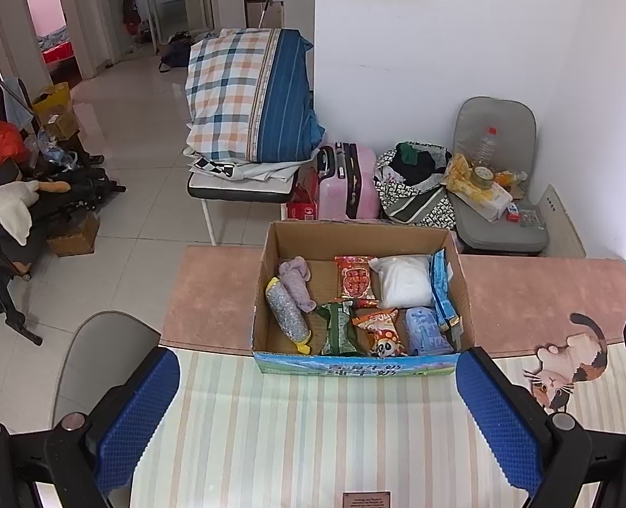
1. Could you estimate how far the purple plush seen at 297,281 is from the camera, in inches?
23.3 inches
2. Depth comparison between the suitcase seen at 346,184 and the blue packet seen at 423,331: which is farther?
The suitcase
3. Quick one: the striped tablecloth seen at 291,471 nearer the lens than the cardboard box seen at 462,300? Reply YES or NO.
YES
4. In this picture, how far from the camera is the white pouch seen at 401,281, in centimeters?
57.6 centimeters
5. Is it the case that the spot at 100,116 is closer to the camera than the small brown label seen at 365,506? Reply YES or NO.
NO
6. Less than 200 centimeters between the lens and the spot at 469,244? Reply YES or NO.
YES
